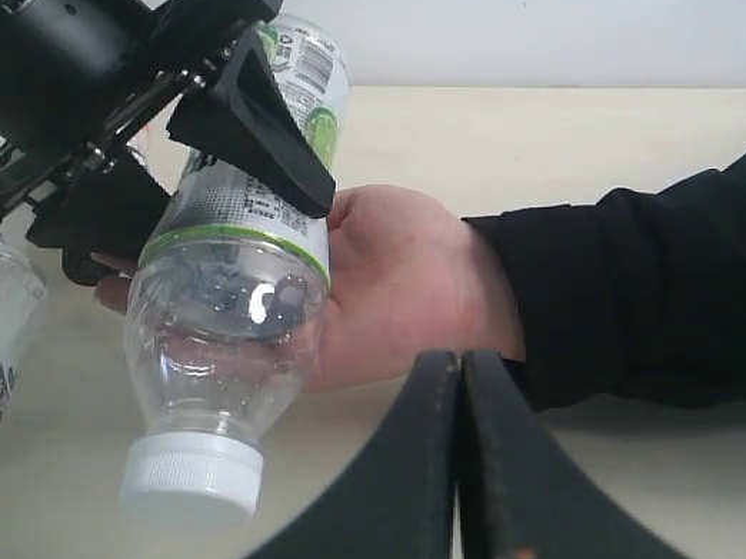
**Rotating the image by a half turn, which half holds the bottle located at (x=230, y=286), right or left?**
right

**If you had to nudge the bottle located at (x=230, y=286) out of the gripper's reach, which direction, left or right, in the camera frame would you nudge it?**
left

